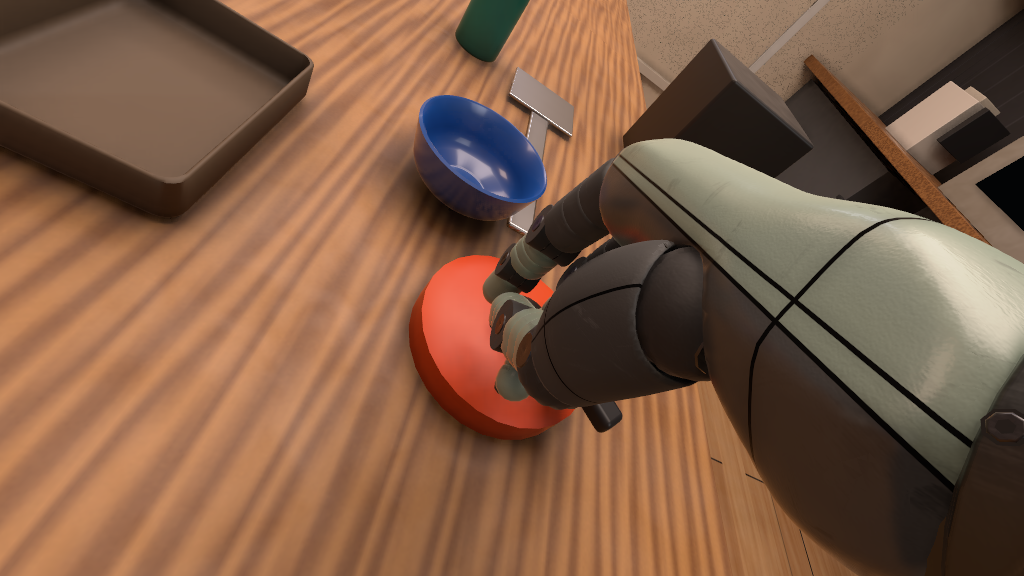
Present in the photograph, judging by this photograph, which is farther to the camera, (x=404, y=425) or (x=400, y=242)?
(x=400, y=242)

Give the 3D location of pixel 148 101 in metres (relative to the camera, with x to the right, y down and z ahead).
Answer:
(-0.209, -0.107, 0.260)

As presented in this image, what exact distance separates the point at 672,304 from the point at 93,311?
0.235m

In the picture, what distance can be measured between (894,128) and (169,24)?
285.4 centimetres

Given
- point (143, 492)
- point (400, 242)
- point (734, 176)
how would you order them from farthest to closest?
point (400, 242)
point (143, 492)
point (734, 176)

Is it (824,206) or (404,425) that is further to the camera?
(404,425)

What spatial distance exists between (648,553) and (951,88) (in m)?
2.772

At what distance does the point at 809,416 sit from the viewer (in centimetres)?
6.2

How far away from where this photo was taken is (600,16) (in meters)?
0.991

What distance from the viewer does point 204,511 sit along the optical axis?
177 millimetres

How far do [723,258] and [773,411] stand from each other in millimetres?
28

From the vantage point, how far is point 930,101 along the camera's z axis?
207.9 cm

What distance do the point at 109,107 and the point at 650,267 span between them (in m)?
0.304

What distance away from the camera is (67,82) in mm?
240

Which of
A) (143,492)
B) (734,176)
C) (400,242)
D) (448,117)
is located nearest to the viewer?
(734,176)

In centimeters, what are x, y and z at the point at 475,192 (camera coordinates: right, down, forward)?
(-2.5, -6.5, 30.8)

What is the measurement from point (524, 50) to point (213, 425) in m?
0.606

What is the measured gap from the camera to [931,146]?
80.56 inches

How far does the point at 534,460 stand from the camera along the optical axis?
0.889ft

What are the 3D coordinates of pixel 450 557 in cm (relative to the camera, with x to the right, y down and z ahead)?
(-2.9, 12.9, 21.6)

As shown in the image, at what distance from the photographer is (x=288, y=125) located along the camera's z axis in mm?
313

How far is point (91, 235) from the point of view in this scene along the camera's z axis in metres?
0.209

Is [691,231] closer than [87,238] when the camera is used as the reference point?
Yes
